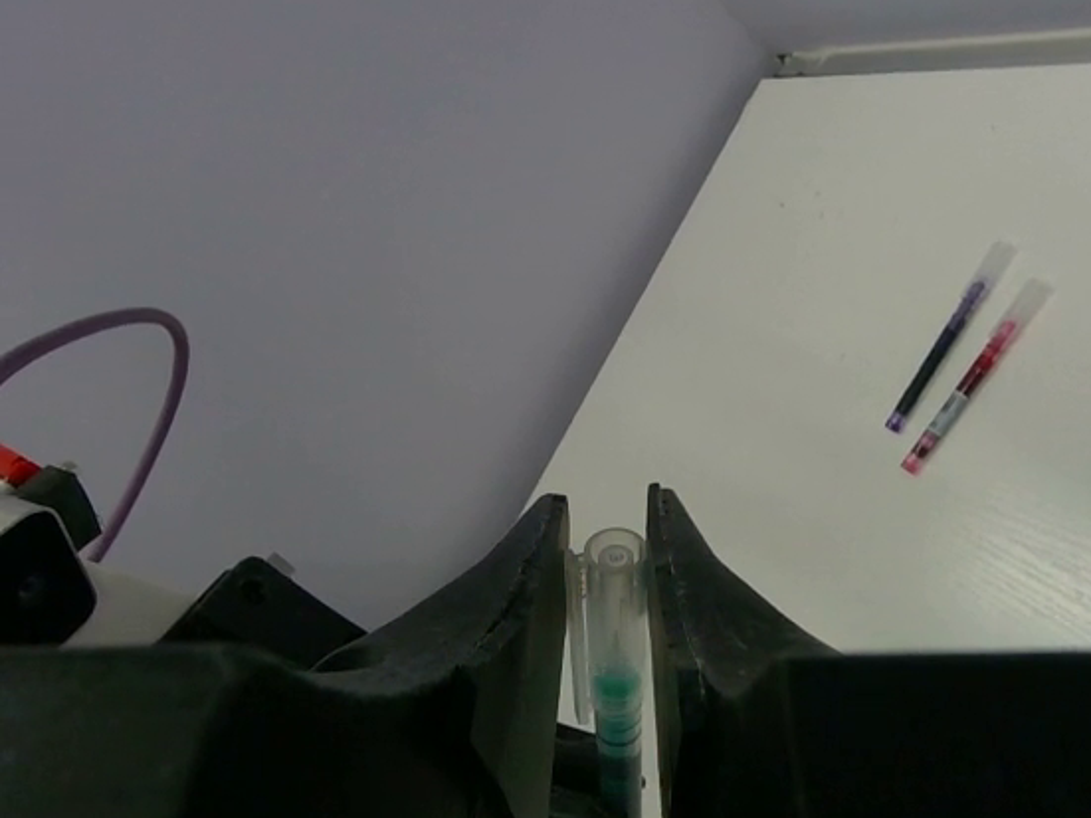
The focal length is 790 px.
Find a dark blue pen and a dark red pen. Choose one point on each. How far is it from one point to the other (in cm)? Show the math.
Dark blue pen: at (949, 341), depth ≈ 50.0 cm
Dark red pen: at (971, 377), depth ≈ 47.8 cm
Gap in the image plane ≈ 2.4 cm
Depth gap = 50.0 − 47.8 = 2.2 cm
Total distance = √(gap in the image plane² + depth gap²) = √(2.4² + 2.2²) = 3.3 cm
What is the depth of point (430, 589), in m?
0.817
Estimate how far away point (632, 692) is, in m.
0.148
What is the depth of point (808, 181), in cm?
66.5
